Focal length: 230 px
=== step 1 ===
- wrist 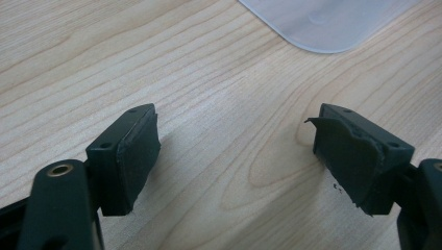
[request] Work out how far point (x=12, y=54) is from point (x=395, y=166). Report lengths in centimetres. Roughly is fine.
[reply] Approximately 19 cm.
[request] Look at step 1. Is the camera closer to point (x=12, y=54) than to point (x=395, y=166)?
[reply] No.
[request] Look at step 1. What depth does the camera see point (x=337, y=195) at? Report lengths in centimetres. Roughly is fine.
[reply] Approximately 10 cm.
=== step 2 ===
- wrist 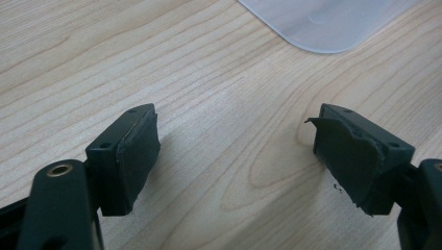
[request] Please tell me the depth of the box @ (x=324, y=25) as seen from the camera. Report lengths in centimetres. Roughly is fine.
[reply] Approximately 14 cm.
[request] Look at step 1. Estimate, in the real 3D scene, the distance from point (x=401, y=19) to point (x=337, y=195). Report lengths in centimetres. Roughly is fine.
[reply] Approximately 12 cm.
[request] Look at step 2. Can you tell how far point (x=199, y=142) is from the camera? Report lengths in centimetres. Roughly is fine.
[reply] Approximately 11 cm.
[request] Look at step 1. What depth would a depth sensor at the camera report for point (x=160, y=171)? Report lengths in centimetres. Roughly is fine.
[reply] Approximately 10 cm.
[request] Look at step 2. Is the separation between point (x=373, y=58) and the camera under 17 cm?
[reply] Yes.
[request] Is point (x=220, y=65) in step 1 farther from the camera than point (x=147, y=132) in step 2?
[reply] Yes.
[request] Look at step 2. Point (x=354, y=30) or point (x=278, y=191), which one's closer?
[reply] Point (x=278, y=191).
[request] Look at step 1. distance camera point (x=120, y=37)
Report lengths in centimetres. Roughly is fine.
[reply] Approximately 13 cm.
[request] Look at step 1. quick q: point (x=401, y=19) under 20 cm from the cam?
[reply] Yes.
